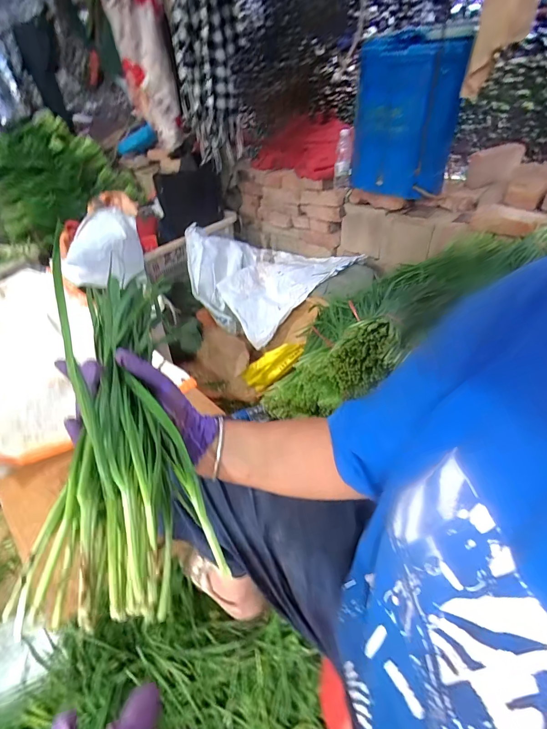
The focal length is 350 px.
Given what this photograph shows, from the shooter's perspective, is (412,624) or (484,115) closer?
(412,624)

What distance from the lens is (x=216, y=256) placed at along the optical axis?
147.0 centimetres

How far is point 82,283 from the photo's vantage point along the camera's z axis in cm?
100.9

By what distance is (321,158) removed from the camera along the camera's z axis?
152.3cm

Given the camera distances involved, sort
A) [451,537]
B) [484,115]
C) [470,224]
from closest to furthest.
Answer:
[451,537], [470,224], [484,115]

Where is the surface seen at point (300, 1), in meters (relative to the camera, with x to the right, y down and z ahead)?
(0.109, -1.487, 1.425)

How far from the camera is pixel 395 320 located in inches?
26.39

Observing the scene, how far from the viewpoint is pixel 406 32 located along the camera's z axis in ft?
4.082

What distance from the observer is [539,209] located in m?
1.091

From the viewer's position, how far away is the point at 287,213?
5.872 feet

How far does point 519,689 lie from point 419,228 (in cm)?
146.5

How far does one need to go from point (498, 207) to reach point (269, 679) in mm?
1427

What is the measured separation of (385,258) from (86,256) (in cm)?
114.6

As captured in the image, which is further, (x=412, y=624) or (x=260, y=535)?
(x=260, y=535)

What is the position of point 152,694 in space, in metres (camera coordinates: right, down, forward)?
(-0.075, 0.203, 0.214)

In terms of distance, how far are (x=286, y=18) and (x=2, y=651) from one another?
2.237 m

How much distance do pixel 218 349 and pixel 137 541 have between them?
1.137 m

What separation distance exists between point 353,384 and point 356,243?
3.172ft

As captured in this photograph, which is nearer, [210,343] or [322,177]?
[210,343]

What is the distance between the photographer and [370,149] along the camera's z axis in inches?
52.55

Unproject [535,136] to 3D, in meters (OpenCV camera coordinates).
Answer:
(1.001, -0.871, 1.329)

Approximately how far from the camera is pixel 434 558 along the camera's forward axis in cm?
22.0

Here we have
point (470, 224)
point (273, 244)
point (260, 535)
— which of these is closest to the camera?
point (260, 535)
